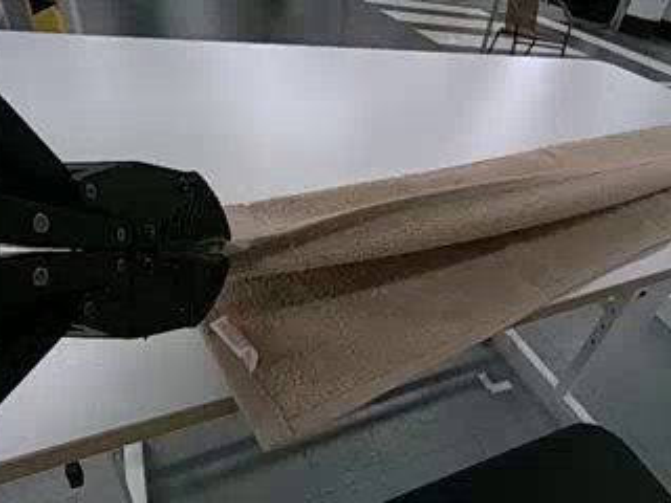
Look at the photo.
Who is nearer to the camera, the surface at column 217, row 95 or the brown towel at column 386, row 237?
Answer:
brown towel at column 386, row 237
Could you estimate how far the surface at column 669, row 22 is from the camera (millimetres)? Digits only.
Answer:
6940
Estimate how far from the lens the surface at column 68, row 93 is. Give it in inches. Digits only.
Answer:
18.5
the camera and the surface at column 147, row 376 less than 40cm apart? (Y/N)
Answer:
Y
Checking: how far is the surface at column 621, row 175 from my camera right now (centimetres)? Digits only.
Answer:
43.1
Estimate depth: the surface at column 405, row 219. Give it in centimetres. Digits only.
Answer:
32.9
